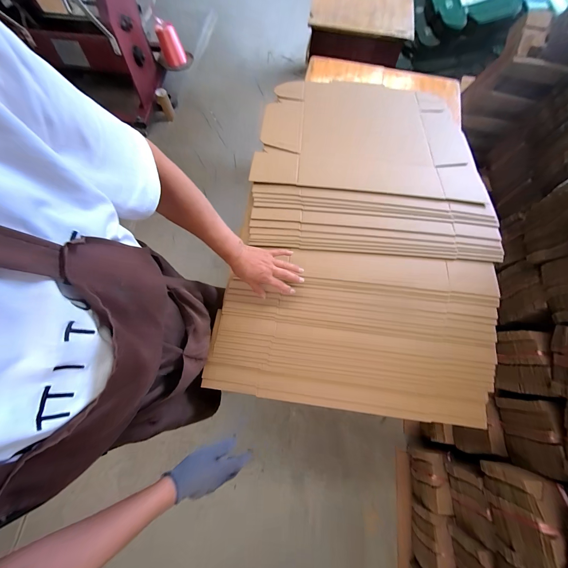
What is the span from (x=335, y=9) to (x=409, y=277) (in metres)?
1.363

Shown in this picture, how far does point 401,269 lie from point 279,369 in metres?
0.403

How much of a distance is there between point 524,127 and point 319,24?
1.055m

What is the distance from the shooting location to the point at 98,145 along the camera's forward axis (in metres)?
0.242

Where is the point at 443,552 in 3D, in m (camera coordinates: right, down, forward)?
(0.588, 0.990, 0.903)

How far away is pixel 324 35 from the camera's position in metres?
1.100

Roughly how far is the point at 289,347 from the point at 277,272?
186 millimetres

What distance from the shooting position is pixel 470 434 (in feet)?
3.036

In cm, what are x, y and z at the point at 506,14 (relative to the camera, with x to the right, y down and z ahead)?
(139.2, -168.8, 153.2)

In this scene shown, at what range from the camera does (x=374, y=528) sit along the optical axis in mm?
1179

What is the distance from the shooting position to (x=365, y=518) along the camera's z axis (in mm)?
1219

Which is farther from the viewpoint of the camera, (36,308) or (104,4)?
(104,4)

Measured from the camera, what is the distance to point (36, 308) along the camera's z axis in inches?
6.75

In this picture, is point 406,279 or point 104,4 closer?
point 406,279

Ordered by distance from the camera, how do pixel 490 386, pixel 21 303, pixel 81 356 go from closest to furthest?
pixel 21 303 < pixel 81 356 < pixel 490 386

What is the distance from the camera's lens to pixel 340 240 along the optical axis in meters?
0.649

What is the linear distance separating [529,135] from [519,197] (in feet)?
1.178

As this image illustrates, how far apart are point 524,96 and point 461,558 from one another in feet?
6.030

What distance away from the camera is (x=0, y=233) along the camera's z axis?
152 mm

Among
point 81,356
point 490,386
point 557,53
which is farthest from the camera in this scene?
point 557,53

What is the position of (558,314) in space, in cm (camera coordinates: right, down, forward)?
(85.7, 9.5, 76.3)

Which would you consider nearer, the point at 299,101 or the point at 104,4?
the point at 299,101

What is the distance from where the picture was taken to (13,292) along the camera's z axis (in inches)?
6.35
